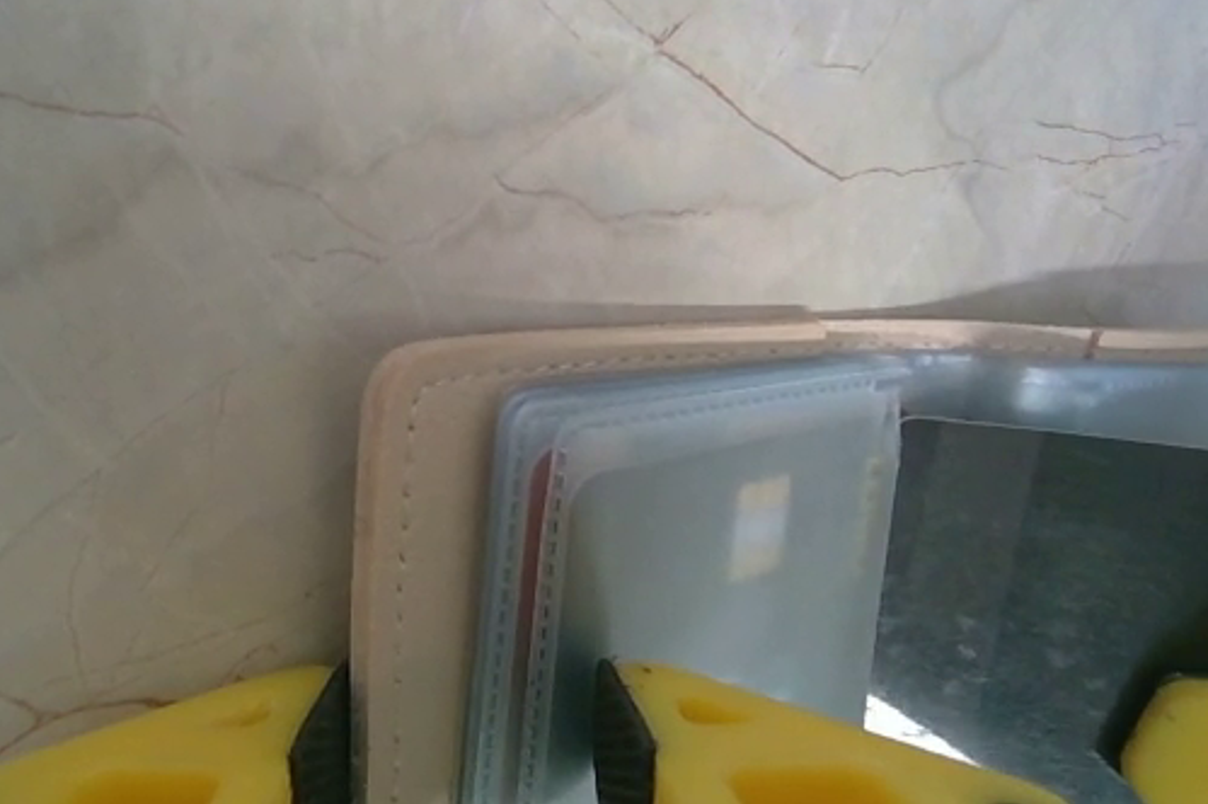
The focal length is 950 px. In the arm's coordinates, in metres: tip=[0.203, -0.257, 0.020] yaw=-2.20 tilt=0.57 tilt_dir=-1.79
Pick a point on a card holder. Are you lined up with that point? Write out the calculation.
Card holder: at (424, 567)
Spot straight below the gripper: (473, 711)
Error right in the picture ≈ -0.005 m
Error up in the picture ≈ 0.016 m
Picture right, in the arm's axes = (cos(yaw), sin(yaw)) = (cos(-2.20), sin(-2.20)) = (-0.589, -0.808)
Picture up, in the arm's axes = (-sin(yaw), cos(yaw)) = (0.808, -0.589)
Move = error right * picture right + error up * picture up = -0.005 * (-0.589, -0.808) + 0.016 * (0.808, -0.589) = (0.016, -0.005) m
Target = tip + move = (0.203, -0.257) + (0.016, -0.005) = (0.219, -0.262) m
Length of the move = sqrt(0.016^2 + (-0.005)^2) = 0.017 m
Lined up (within 0.02 m)? 0.017 < 0.02, so yes
